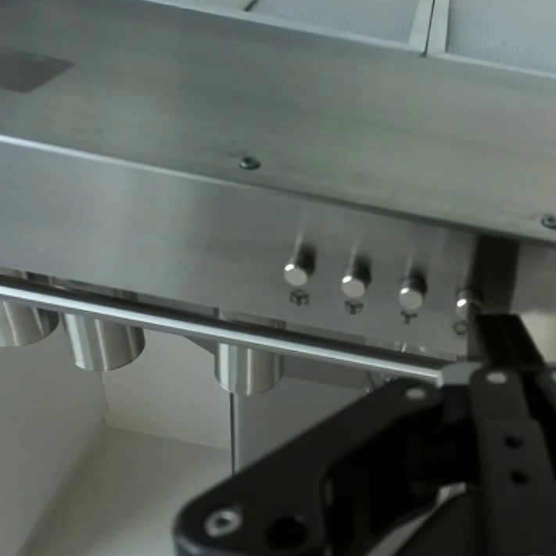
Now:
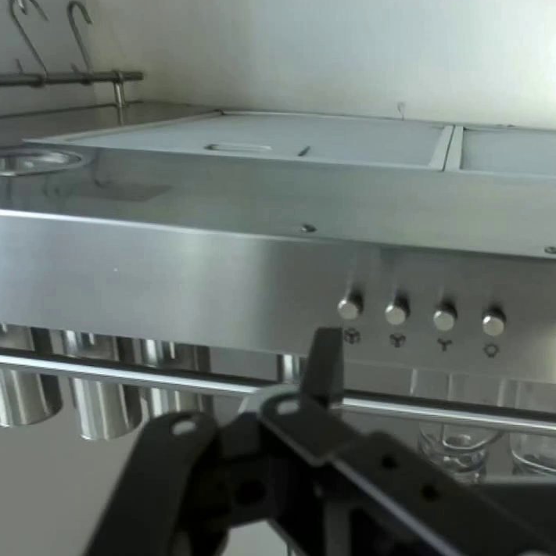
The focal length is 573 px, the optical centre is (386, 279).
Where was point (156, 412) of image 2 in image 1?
[75, 331]
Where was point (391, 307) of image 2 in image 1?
[349, 278]
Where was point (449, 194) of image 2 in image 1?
[431, 102]
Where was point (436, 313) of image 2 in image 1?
[403, 290]
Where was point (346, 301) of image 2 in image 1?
[293, 265]
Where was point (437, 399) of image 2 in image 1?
[393, 352]
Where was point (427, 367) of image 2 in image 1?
[385, 337]
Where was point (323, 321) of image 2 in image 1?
[266, 283]
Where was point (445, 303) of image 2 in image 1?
[413, 275]
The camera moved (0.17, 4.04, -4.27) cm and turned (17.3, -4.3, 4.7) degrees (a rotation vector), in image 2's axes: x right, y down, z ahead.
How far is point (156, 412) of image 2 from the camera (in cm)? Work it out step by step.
In image 1: (75, 331)
Lens distortion: small
Corrected for the turn = (75, 331) rotated by (-17.3, 4.3, -4.7) degrees = (119, 536)
Parallax in y = 536 - 412 = 124 px
Pixels from centre = 536 - 279 = 257 px
Depth = (focal length · move down - pixels from centre · move ahead) / parallax = (573 · 4.04 - 257 · (-4.27)) / 124 = (2314.92 - (-1097.39)) / 124 = 3412.31 / 124 = 27.5 cm
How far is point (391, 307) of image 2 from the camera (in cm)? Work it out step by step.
In image 1: (349, 278)
Lens distortion: small
Corrected for the turn = (349, 278) rotated by (-17.3, 4.3, -4.7) degrees = (399, 458)
Parallax in y = 458 - 307 = 151 px
Pixels from centre = 458 - 279 = 179 px
Depth = (focal length · move down - pixels from centre · move ahead) / parallax = (573 · 4.04 - 179 · (-4.27)) / 151 = (2314.92 - (-764.33)) / 151 = 3079.25 / 151 = 20.4 cm
